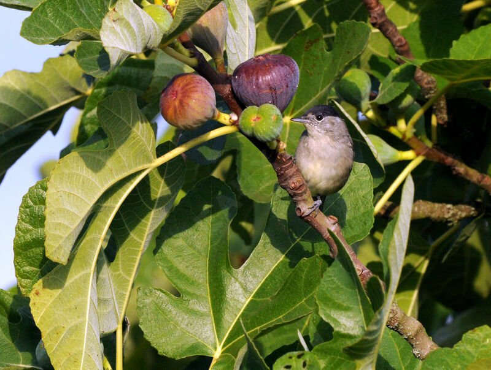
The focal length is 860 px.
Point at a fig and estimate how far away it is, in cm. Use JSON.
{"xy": [266, 81], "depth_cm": 54.9}
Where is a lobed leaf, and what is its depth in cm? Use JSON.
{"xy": [223, 282], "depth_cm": 66.8}
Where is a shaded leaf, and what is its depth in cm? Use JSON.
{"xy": [135, 237], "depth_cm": 67.3}
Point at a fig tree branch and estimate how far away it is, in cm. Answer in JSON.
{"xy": [303, 194], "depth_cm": 56.7}
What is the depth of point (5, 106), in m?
0.813
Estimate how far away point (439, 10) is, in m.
0.850
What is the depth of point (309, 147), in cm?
84.9
